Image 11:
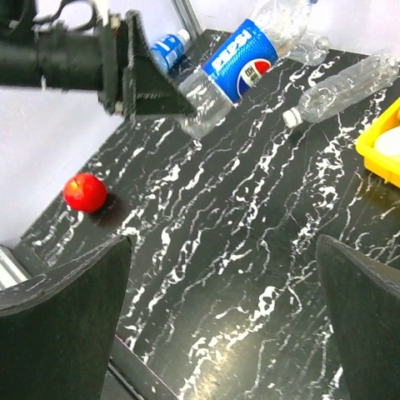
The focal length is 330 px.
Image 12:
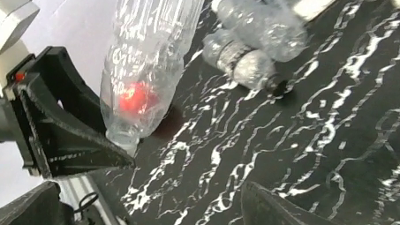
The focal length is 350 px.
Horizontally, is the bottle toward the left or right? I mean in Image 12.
right
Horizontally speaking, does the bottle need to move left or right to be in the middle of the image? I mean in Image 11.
left
